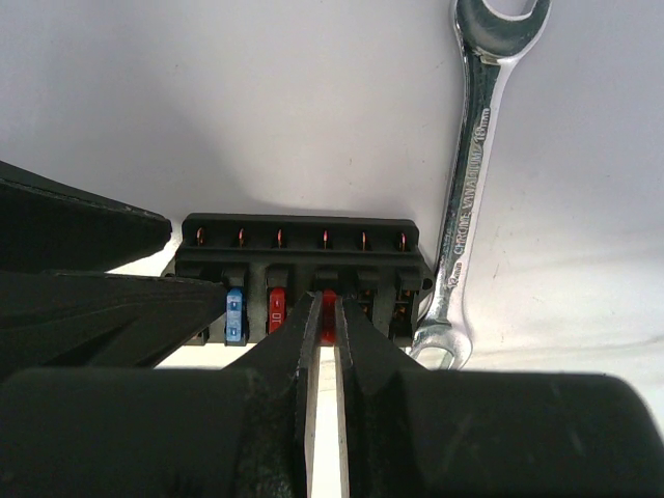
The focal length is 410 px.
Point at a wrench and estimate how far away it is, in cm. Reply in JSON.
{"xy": [494, 40], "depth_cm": 14.1}
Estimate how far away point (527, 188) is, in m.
0.168
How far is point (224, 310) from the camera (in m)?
0.145
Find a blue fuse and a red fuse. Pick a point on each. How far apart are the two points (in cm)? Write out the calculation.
Blue fuse: pixel (233, 298), depth ≈ 14.4 cm
Red fuse: pixel (277, 296), depth ≈ 14.5 cm
Offset across the image ≈ 1.5 cm
Depth offset = 14.5 - 14.4 = 0.1 cm
Straight-line distance = √(offset across the image² + depth offset²) = √(1.5² + 0.1²) = 1.5 cm
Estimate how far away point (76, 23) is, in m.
0.135
